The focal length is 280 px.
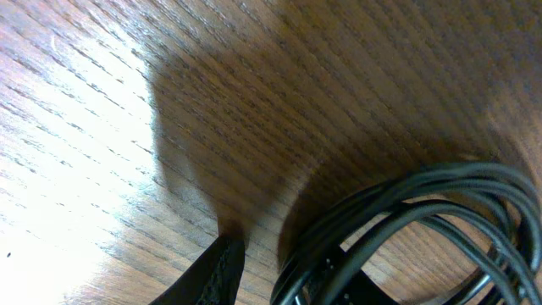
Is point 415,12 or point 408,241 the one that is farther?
point 408,241

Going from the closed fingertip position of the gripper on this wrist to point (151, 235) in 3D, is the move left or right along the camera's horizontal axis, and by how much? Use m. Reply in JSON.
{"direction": "left", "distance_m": 0.039}

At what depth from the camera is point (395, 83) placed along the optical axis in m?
0.073

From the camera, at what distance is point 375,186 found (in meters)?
0.087

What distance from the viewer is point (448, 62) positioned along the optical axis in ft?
0.234

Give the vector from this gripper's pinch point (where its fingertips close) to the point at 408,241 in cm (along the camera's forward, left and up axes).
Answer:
(0.9, -5.3, 0.0)

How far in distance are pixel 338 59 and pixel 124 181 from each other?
0.068 metres

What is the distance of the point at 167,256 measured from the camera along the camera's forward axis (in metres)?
0.095

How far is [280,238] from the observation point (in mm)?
96

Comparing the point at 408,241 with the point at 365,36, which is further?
the point at 408,241

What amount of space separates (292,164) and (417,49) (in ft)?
0.146

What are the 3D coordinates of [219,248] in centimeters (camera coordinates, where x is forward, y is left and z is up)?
(8.1, 1.6, -2.8)

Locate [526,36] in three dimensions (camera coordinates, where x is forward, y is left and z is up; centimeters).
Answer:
(7.0, -6.5, 3.0)

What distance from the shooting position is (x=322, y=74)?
0.070 m

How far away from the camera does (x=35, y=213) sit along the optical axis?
0.265 ft

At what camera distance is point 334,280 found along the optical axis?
6.7cm

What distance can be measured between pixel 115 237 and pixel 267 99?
0.067 metres

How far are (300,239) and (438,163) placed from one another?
51mm

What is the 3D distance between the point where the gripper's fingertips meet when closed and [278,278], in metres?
0.013

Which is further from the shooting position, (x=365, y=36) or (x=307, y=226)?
(x=307, y=226)

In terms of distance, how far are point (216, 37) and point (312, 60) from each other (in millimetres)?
23

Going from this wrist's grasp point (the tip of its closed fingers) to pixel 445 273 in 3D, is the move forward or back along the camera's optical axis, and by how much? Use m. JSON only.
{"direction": "forward", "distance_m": 0.022}

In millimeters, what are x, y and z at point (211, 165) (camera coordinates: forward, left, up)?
(79, 18, -4)

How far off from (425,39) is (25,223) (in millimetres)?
124

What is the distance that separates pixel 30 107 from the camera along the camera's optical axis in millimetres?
66
